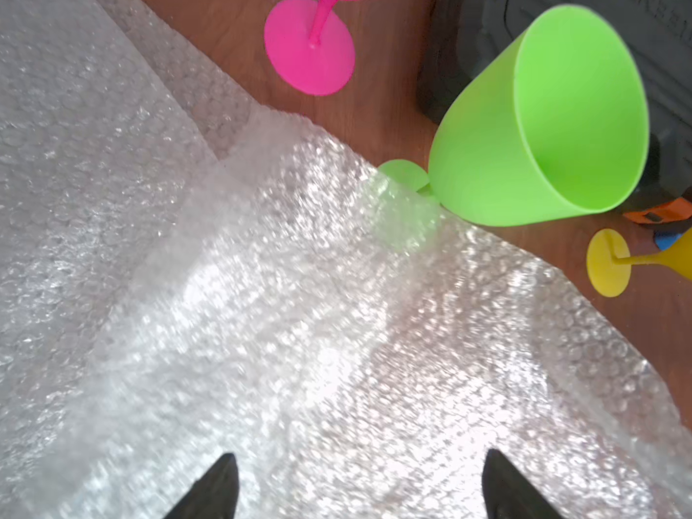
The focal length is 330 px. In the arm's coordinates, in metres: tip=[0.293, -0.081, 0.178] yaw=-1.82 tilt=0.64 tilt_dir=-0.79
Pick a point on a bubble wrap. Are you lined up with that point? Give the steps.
Bubble wrap: at (326, 286)
Where the gripper would land if lowered straight down: (291, 362)
Error right in the image ≈ 0.025 m
Error up in the image ≈ 0.050 m
Image right, in the arm's axes = (cos(yaw), sin(yaw)) = (cos(-1.82), sin(-1.82)) = (-0.247, -0.969)
Image up, in the arm's axes = (-sin(yaw), cos(yaw)) = (0.969, -0.247)
Move = error right × image right + error up × image up = 0.025 × (-0.247, -0.969) + 0.050 × (0.969, -0.247) = (0.042, -0.037) m
New position = tip + move = (0.293, -0.081) + (0.042, -0.037) = (0.335, -0.118) m
Length of the move = √(0.042² + (-0.037)²) = 0.056 m
Lined up (within 0.02 m)? 0.056 ≥ 0.02, so no
